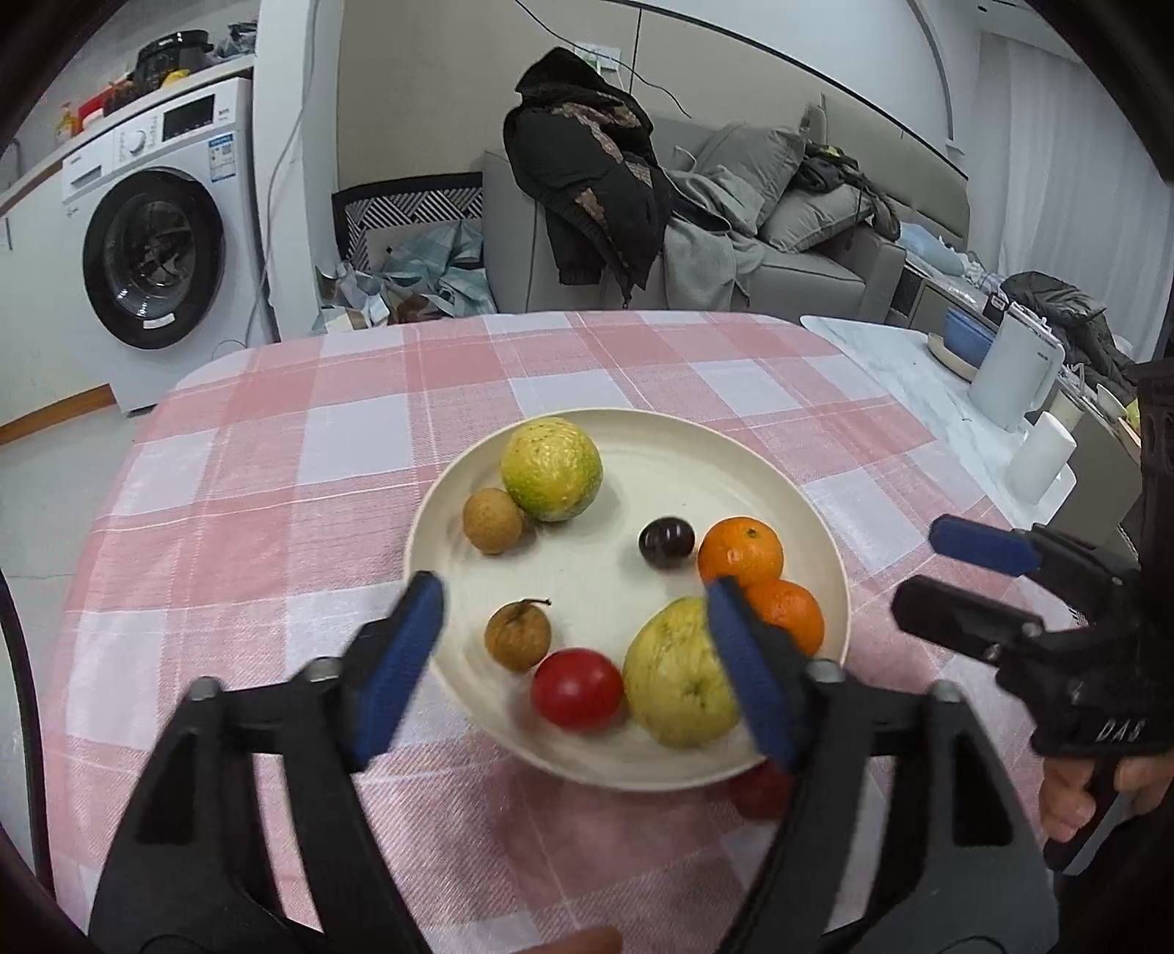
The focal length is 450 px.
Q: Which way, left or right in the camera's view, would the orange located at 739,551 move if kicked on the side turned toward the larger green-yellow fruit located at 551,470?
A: Right.
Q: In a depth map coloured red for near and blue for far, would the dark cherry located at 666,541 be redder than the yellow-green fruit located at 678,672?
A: No.
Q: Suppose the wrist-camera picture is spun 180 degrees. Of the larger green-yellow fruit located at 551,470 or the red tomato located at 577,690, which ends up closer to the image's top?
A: The red tomato.
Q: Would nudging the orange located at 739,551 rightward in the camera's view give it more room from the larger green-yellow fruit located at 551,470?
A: Yes.
